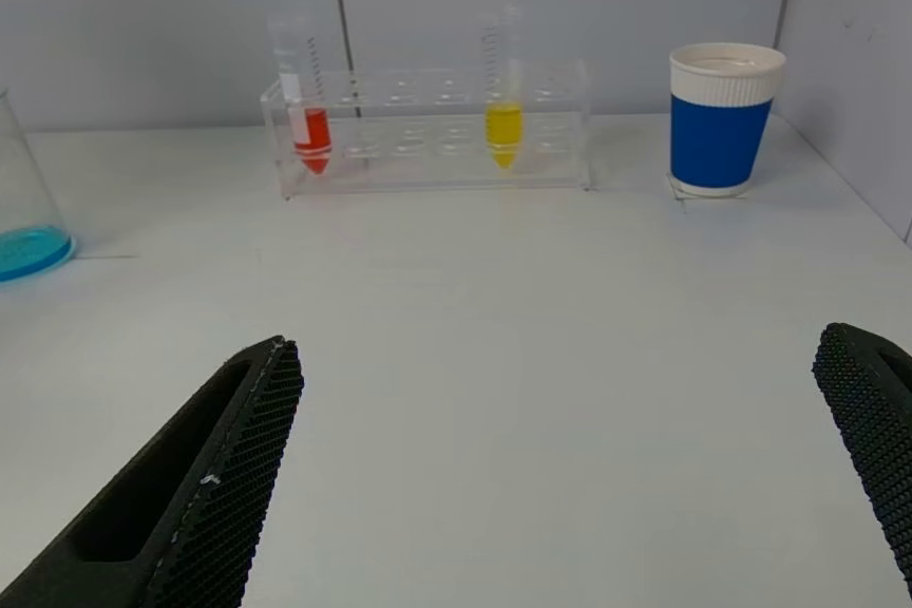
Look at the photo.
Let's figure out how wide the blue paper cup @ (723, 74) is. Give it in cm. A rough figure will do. 6 centimetres.
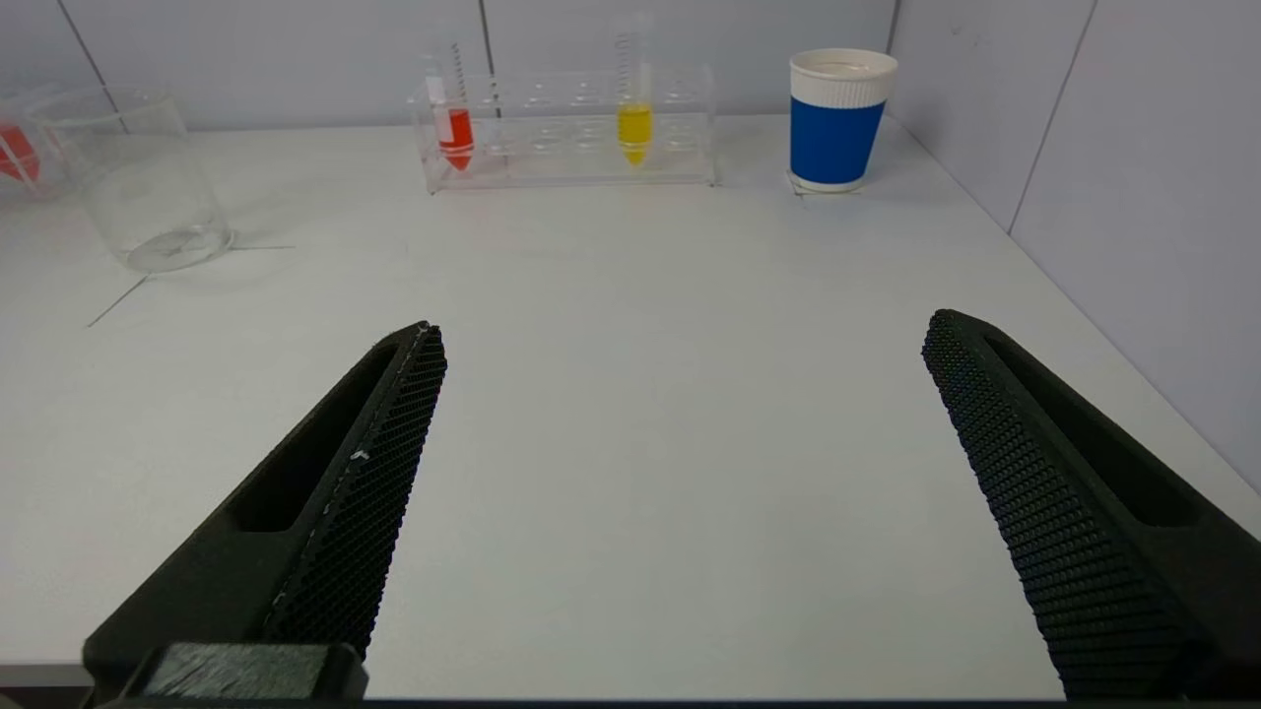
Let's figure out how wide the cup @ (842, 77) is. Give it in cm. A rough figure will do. 6 centimetres.
